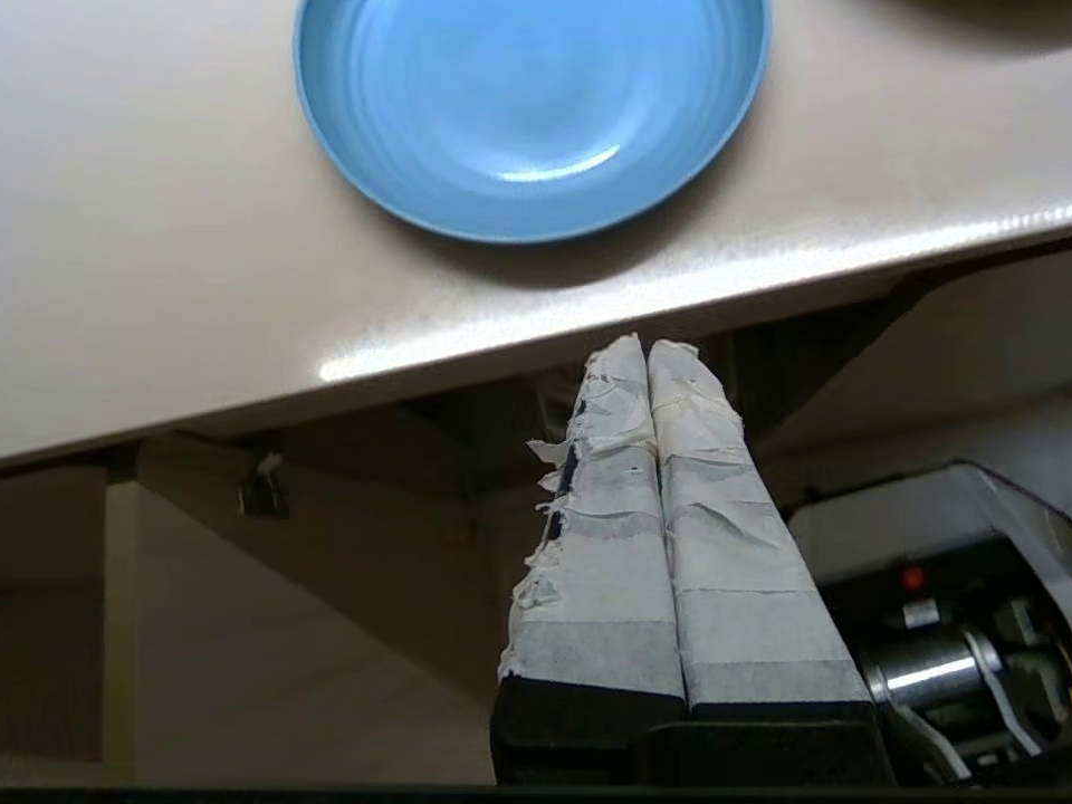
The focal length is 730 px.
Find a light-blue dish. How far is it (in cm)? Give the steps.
Location: (517, 118)
Edges: (309, 121), (740, 121)
Span in pixels = 740 − 309 = 431 px
True span ≈ 17.0 cm
Depth = focal length × true span ÷ span in pixels = 730 × 17.0 ÷ 431 = 28.8 cm
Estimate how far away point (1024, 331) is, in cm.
46.4
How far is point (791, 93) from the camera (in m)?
0.294
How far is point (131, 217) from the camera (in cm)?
31.6
